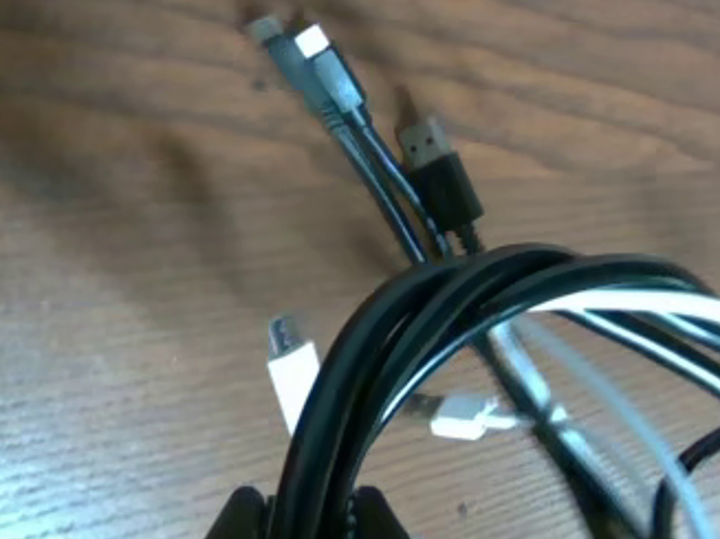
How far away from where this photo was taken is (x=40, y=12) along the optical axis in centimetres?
15.6

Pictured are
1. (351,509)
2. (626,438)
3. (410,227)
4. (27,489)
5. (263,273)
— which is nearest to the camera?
(351,509)

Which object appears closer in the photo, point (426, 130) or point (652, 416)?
point (426, 130)

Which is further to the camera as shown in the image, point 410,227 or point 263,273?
point 410,227

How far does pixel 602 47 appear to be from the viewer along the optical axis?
0.894 ft

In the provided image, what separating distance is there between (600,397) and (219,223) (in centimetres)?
17.5

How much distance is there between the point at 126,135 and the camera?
0.169 m

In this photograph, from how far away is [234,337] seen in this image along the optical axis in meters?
0.191

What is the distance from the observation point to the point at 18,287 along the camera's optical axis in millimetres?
157

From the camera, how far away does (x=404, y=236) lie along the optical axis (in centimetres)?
21.6

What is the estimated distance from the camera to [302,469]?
83mm

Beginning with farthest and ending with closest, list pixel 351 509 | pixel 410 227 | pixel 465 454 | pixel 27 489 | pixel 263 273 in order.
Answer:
1. pixel 465 454
2. pixel 410 227
3. pixel 263 273
4. pixel 27 489
5. pixel 351 509

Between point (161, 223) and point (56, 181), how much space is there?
2.7 cm

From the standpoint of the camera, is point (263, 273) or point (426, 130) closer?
point (263, 273)

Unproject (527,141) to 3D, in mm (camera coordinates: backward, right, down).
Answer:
(-252, 57, -44)

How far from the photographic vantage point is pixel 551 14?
10.03 inches

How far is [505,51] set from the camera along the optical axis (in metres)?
0.243

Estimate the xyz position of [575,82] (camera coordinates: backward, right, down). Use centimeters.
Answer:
(-26.5, 7.7, -6.8)

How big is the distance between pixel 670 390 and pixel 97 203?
0.834ft

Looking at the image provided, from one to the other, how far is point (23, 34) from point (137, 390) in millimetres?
88

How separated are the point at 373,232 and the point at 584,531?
0.161 m

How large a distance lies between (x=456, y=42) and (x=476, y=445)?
5.29 inches

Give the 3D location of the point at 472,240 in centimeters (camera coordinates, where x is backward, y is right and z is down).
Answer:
(-22.6, 3.4, -0.9)
